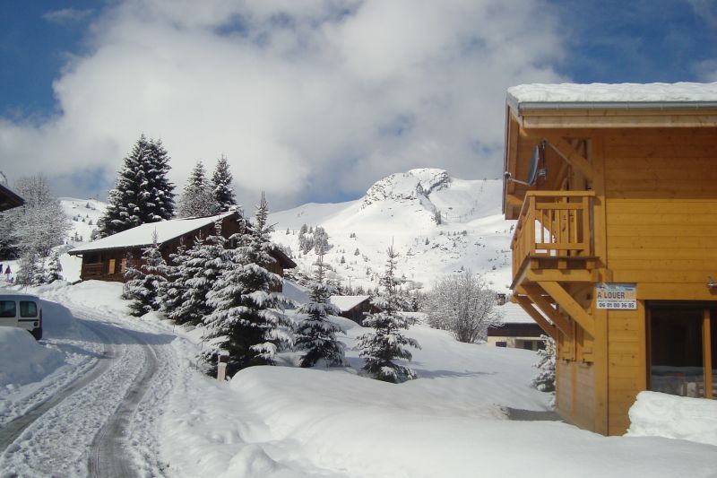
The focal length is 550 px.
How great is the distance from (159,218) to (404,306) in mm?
45745

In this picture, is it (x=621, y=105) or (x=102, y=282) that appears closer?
(x=621, y=105)

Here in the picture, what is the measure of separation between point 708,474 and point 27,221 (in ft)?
253

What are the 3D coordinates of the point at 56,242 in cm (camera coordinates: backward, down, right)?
(-7050, 46, -3859)

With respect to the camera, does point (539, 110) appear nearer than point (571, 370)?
Yes

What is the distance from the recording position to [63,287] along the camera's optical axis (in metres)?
46.3

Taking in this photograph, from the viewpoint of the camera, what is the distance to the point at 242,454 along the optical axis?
760cm

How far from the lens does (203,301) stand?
32.2 meters

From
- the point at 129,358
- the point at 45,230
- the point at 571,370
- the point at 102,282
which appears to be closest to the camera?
the point at 571,370

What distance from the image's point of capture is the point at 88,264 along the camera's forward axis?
171 feet

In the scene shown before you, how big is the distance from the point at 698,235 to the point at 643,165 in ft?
4.87

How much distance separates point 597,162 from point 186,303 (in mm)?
28031

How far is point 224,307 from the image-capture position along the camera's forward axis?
803 inches

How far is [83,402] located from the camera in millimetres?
12406

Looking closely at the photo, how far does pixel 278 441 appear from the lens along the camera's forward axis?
8.85m

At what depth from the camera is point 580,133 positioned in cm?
974

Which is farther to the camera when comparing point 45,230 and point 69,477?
point 45,230

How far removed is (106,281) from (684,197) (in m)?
49.3

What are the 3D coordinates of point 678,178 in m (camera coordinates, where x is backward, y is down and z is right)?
(-9.57, -1.04, 5.55)

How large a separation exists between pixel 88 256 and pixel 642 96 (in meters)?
53.1

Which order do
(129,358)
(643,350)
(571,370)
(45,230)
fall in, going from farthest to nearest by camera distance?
(45,230), (129,358), (571,370), (643,350)

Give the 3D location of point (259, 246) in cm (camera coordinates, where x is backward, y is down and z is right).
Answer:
(-2094, 27, -375)

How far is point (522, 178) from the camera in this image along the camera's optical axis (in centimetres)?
1523
